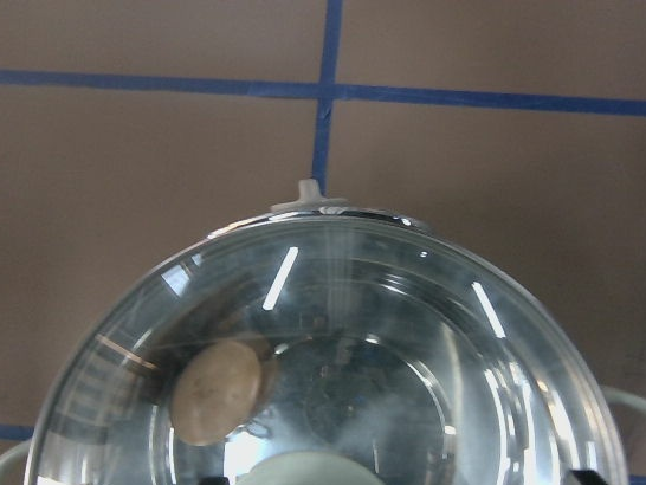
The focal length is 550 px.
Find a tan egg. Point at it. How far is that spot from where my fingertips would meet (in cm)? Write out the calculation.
Where the fingertips would meet: pixel (393, 482), depth ~ 16.0 cm
Tan egg: pixel (214, 396), depth ~ 27.5 cm
Ahead = object depth - fingertip depth = 27.5 - 16.0 = 11.5 cm
Right of the fingertips ~ -8.1 cm
Down from the fingertips ~ -0.1 cm
Straight-line distance = sqrt(ahead**2 + right**2 + down**2) = sqrt(11.5**2 + (-8.1)**2 + (-0.1)**2) = 14.1 cm
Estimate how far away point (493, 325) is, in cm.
23.7
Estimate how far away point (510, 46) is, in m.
0.35
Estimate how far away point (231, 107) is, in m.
0.36
